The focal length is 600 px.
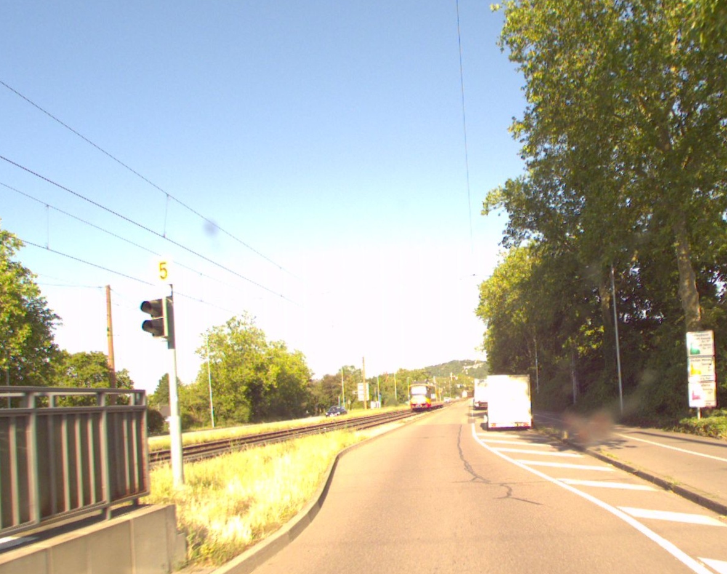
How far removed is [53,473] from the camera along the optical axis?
4.08m

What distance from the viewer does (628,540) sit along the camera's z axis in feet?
17.8

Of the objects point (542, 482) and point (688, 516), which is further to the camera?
point (542, 482)

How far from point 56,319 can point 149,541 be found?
38.7 metres

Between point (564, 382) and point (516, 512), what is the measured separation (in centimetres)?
3770

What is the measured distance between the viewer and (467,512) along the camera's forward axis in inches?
290

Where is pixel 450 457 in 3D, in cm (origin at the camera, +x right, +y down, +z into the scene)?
(230, 437, 1497)

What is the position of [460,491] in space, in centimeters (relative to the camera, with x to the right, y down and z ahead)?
(159, 326, 919)

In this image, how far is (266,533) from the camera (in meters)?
6.17

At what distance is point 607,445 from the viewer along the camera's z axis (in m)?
14.7

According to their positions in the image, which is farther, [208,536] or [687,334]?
[687,334]

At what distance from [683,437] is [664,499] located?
8.84 meters

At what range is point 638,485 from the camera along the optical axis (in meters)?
8.91

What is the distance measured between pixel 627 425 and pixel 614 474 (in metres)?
13.1

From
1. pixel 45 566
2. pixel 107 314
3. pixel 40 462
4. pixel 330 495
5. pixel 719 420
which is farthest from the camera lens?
pixel 107 314

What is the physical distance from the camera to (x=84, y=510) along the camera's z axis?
171 inches

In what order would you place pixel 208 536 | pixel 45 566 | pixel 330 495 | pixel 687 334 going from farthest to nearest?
pixel 687 334
pixel 330 495
pixel 208 536
pixel 45 566

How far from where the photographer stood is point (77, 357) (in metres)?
67.5

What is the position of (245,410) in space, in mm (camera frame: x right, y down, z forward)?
(-14118, 15342, 75304)

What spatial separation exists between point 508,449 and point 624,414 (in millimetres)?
10428

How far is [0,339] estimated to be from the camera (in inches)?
1526

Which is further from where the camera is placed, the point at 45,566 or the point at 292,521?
the point at 292,521

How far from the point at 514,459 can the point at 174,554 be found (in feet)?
34.7
